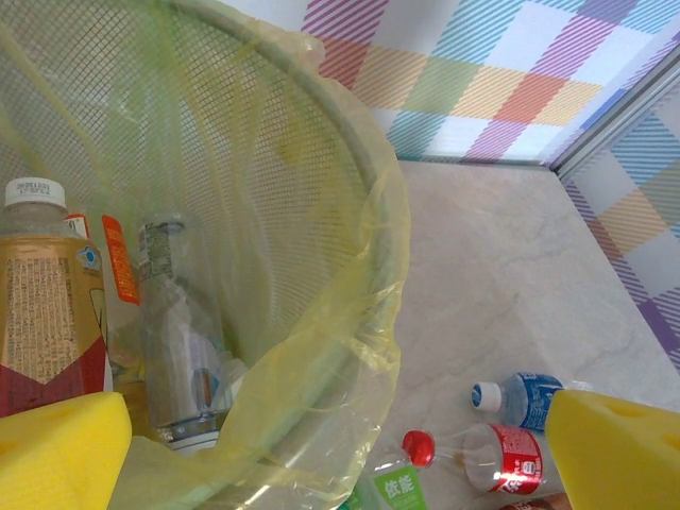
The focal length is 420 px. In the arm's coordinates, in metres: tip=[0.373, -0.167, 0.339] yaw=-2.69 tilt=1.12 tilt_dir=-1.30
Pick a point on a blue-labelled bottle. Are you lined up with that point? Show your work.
Blue-labelled bottle: at (523, 398)
Going straight down, the gripper lands at: (294, 446)
Offset right in the picture ≈ 0.308 m
Offset up in the picture ≈ 0.110 m
Picture right, in the arm's axes = (cos(yaw), sin(yaw)) = (cos(-2.69), sin(-2.69)) = (-0.900, -0.436)
Picture up, in the arm's axes = (-sin(yaw), cos(yaw)) = (0.436, -0.900)
Move = offset right × picture right + offset up × picture up = 0.308 × (-0.900, -0.436) + 0.110 × (0.436, -0.900) = (-0.229, -0.233) m
Target = tip + move = (0.373, -0.167) + (-0.229, -0.233) = (0.144, -0.400) m
Distance to move = √((-0.229)² + (-0.233)²) = 0.327 m
Lined up (within 0.02 m)? 0.327 ≥ 0.02, so no
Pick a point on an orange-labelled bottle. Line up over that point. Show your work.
Orange-labelled bottle: at (43, 313)
Going straight down, the gripper lands at: (294, 446)
Offset right in the picture ≈ -0.109 m
Offset up in the picture ≈ 0.077 m
Picture right, in the arm's axes = (cos(yaw), sin(yaw)) = (cos(-2.69), sin(-2.69)) = (-0.900, -0.436)
Picture up, in the arm's axes = (-sin(yaw), cos(yaw)) = (0.436, -0.900)
Move = offset right × picture right + offset up × picture up = -0.109 × (-0.900, -0.436) + 0.077 × (0.436, -0.900) = (0.132, -0.022) m
Target = tip + move = (0.373, -0.167) + (0.132, -0.022) = (0.505, -0.189) m
Distance to move = √(0.132² + (-0.022)²) = 0.134 m
Already lined up (within 0.02 m)? 0.134 ≥ 0.02, so no
